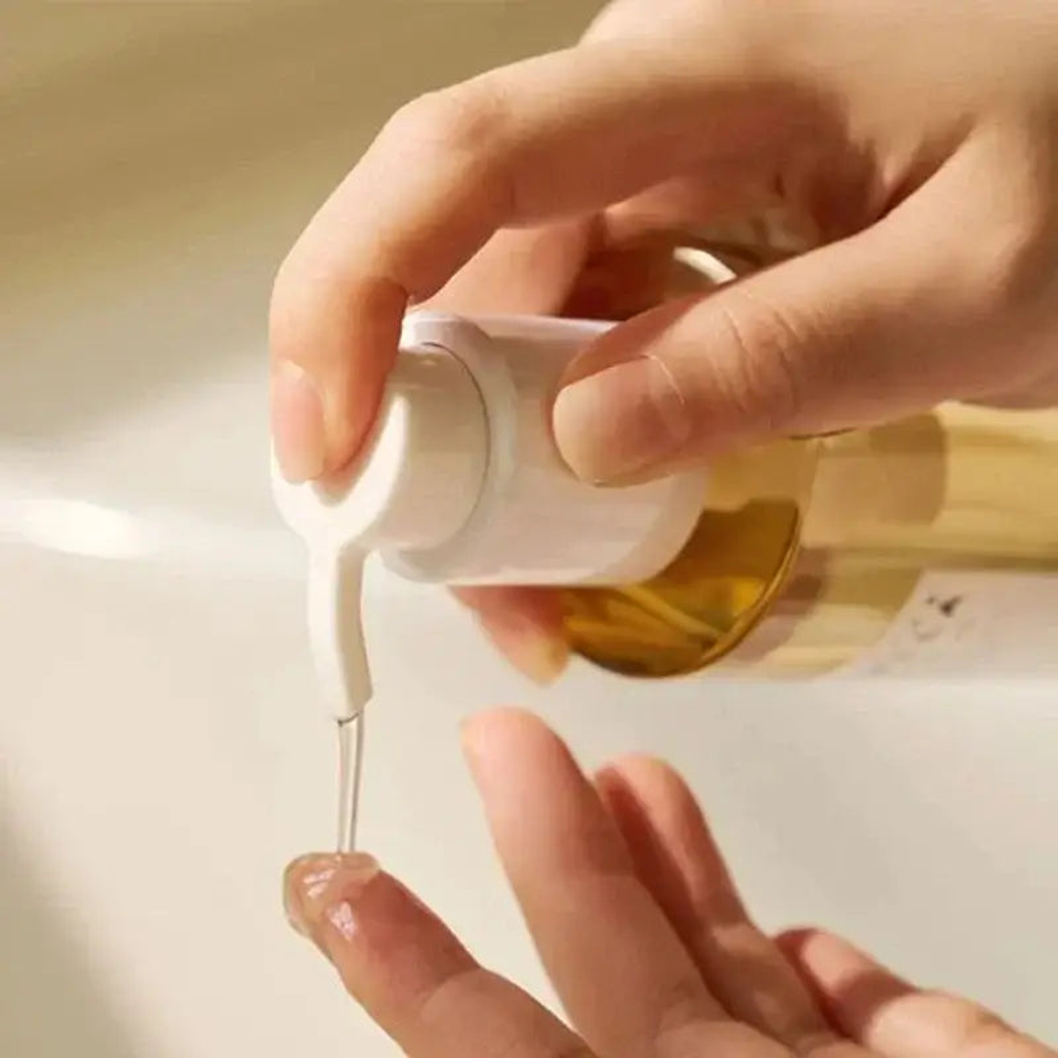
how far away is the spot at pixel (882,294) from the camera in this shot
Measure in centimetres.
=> 37.4
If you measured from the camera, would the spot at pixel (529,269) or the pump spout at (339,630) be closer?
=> pump spout at (339,630)
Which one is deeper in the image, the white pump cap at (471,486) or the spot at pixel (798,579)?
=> spot at pixel (798,579)
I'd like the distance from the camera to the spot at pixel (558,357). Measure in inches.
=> 14.6
